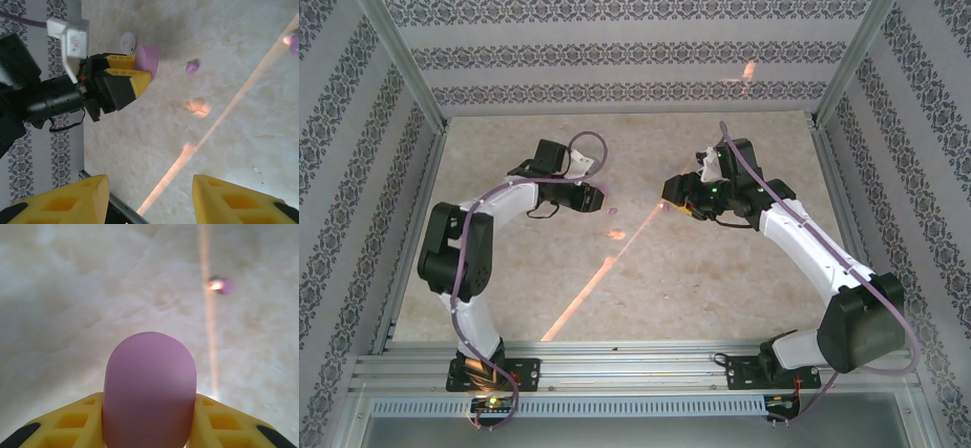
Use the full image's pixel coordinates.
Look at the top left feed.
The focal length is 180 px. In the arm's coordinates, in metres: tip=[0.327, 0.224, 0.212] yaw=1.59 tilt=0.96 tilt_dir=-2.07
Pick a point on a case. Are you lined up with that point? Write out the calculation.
Case: pixel (147, 58)
Going straight down, the gripper lands at: (279, 138)
Error right in the image ≈ -0.135 m
Error up in the image ≈ 0.110 m
Image right, in the arm's axes = (cos(yaw), sin(yaw)) = (cos(1.59), sin(1.59)) = (-0.019, 1.000)
Image up, in the arm's axes = (-sin(yaw), cos(yaw)) = (-1.000, -0.019)
Move = error right * image right + error up * image up = -0.135 * (-0.019, 1.000) + 0.110 * (-1.000, -0.019) = (-0.107, -0.137) m
Target = tip + move = (0.327, 0.224) + (-0.107, -0.137) = (0.220, 0.087) m
Length of the move = sqrt((-0.107)^2 + (-0.137)^2) = 0.174 m
Lined up (within 0.02 m)? 0.174 >= 0.02, so no
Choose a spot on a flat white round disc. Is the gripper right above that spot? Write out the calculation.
Flat white round disc: pixel (128, 42)
Going straight down, the gripper lands at: (279, 138)
Error right in the image ≈ -0.304 m
Error up in the image ≈ 0.195 m
Image right, in the arm's axes = (cos(yaw), sin(yaw)) = (cos(1.59), sin(1.59)) = (-0.019, 1.000)
Image up, in the arm's axes = (-sin(yaw), cos(yaw)) = (-1.000, -0.019)
Move = error right * image right + error up * image up = -0.304 * (-0.019, 1.000) + 0.195 * (-1.000, -0.019) = (-0.189, -0.308) m
Target = tip + move = (0.327, 0.224) + (-0.189, -0.308) = (0.138, -0.084) m
Length of the move = sqrt((-0.189)^2 + (-0.308)^2) = 0.361 m
Lined up (within 0.02 m)? 0.361 >= 0.02, so no
